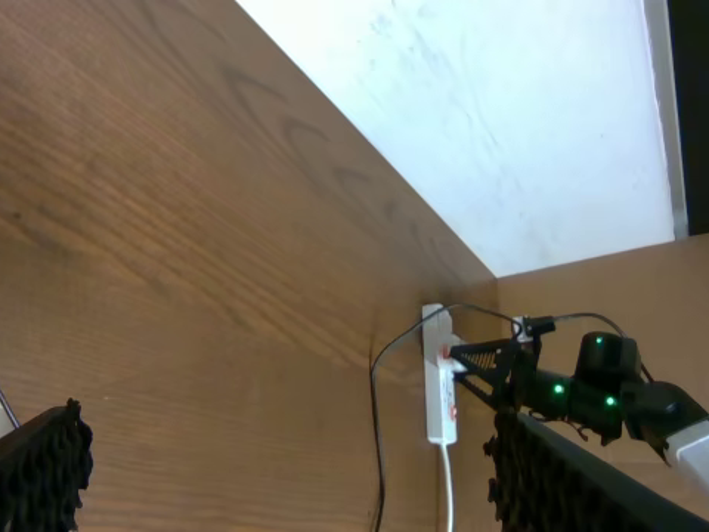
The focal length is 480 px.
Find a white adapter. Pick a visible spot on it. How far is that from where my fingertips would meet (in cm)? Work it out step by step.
Where the fingertips would meet: at (295, 437), depth ≈ 9.5 cm
White adapter: at (439, 339), depth ≈ 73.3 cm
Forward = object depth - fingertip depth = 73.3 - 9.5 = 63.8 cm
Right of the fingertips ≈ 21.3 cm
Down from the fingertips ≈ 7.6 cm
Straight-line distance = sqrt(forward^2 + right^2 + down^2) = sqrt(63.8^2 + 21.3^2 + 7.6^2) = 67.7 cm
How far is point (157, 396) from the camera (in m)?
0.350
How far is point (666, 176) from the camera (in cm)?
79.0
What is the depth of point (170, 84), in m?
0.424
